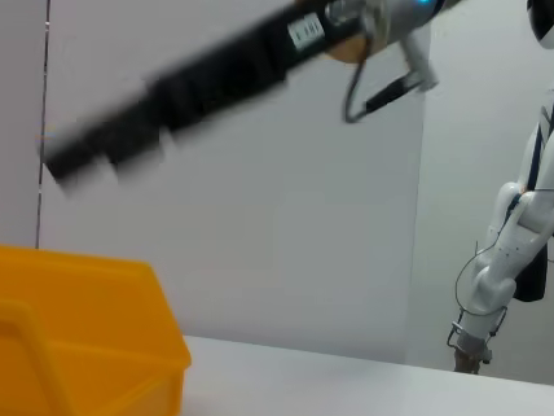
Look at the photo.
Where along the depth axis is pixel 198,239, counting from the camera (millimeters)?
about 837 mm

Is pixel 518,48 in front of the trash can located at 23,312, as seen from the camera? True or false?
false

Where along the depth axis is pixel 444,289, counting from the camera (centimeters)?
about 264.9 cm

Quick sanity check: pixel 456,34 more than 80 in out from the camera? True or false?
true

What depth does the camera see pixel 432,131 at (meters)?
about 2.618 m

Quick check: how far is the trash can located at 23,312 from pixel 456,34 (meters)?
about 2.369 m

